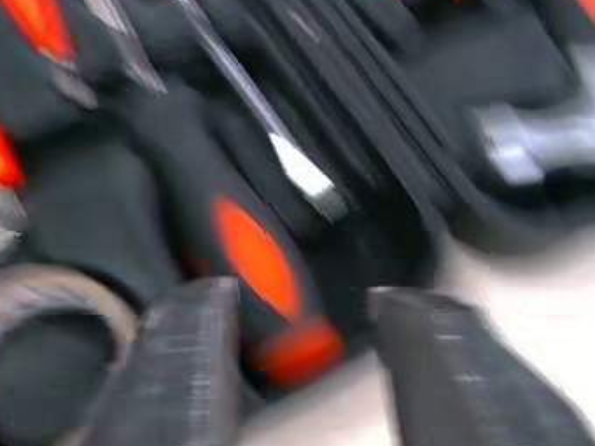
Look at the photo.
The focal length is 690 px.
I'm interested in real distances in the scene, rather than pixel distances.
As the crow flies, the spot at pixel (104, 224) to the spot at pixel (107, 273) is thirteen millimetres.
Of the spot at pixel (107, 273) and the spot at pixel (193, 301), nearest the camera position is the spot at pixel (193, 301).
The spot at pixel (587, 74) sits two hundred twelve millimetres from the camera.
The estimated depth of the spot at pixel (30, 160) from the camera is one hundred eighty-eight millimetres.
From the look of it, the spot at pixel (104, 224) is one hundred seventy-four millimetres from the camera.
